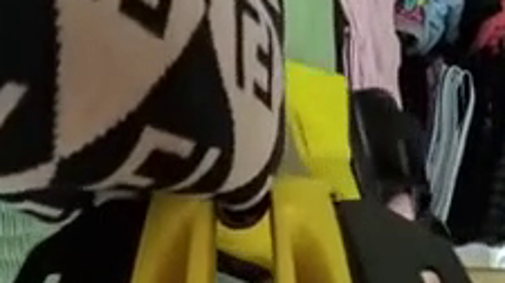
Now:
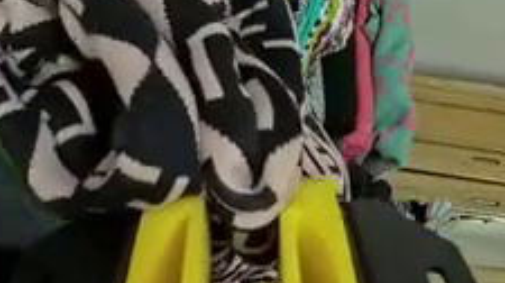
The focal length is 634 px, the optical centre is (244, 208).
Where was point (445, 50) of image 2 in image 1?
out of view
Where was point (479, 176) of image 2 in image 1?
out of view
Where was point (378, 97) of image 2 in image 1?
out of view
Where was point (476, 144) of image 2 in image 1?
out of view
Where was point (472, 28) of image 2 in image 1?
out of view
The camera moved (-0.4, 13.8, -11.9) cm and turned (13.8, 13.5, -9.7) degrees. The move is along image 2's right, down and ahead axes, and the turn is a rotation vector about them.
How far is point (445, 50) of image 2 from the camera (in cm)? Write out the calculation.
Same point in image 1: out of view, so can't triangulate
Estimated depth ~ 169.8 cm
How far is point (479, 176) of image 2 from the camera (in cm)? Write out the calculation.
Same point in image 1: out of view, so can't triangulate
Estimated depth ~ 166.7 cm
